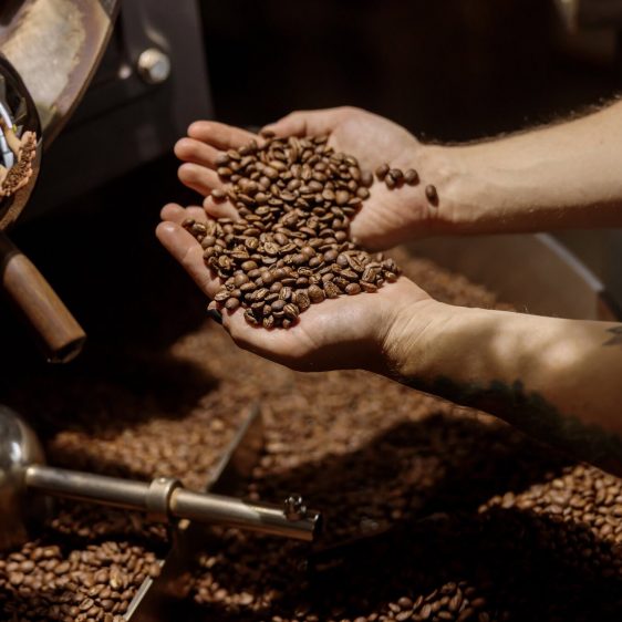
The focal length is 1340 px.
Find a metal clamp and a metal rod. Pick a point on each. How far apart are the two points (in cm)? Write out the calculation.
Metal clamp: pixel (161, 498), depth ≈ 94.6 cm
Metal rod: pixel (172, 503), depth ≈ 95.1 cm
Offset across the image ≈ 0.8 cm
Depth offset = 95.1 - 94.6 = 0.5 cm
Straight-line distance = √(offset across the image² + depth offset²) = √(0.8² + 0.5²) = 0.9 cm
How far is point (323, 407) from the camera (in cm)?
120.9
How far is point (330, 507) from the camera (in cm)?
106.2
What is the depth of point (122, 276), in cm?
129.8
